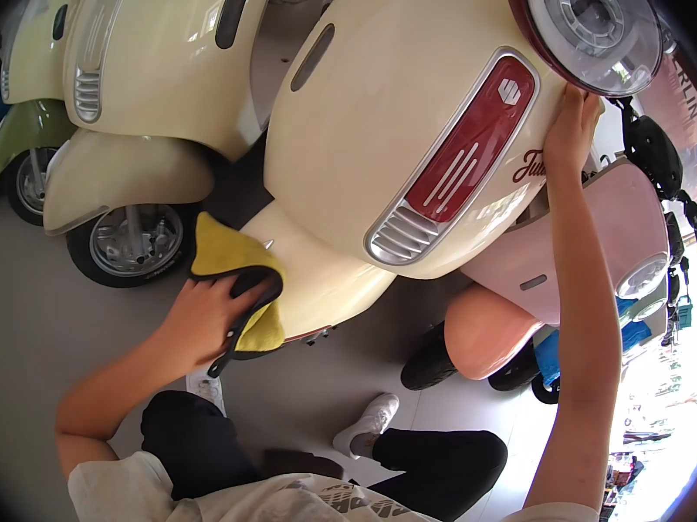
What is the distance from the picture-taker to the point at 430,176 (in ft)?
0.772

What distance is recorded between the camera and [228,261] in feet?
1.020

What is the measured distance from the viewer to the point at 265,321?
31.5 cm

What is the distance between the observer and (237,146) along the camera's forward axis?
1.646 ft

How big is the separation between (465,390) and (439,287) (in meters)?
0.480

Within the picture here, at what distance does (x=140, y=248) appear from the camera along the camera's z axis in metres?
0.469

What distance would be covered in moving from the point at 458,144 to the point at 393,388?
85.6 cm

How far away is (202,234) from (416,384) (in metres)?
0.680

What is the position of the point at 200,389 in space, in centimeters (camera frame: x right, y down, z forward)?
(-40.1, 35.3, 59.2)

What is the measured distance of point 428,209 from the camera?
0.847 feet

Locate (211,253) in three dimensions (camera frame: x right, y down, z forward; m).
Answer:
(-0.184, -0.010, 0.326)

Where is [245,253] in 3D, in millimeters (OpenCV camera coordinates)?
(-129, -10, 320)

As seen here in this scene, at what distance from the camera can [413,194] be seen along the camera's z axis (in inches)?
9.88

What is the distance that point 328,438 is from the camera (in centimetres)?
73.1

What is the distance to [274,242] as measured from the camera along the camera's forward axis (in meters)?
0.369
